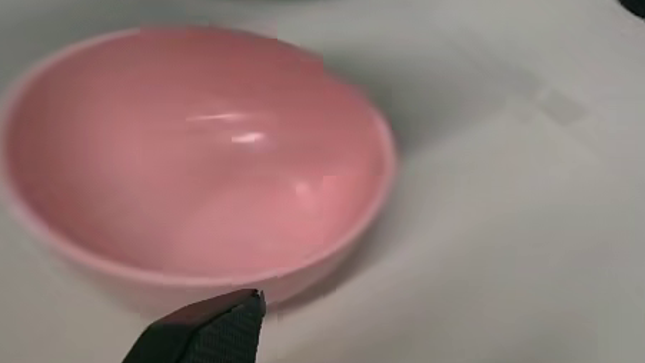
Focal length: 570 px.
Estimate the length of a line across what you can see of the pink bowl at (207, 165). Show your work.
Real size ≈ 13.4 cm
Opposite edges: (0, 183), (393, 150)
Size in pixels = √((393 - 0)² + (183 - 150)²) = 394 px
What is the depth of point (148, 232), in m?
0.233
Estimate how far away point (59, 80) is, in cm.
21.1
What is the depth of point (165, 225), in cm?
23.7
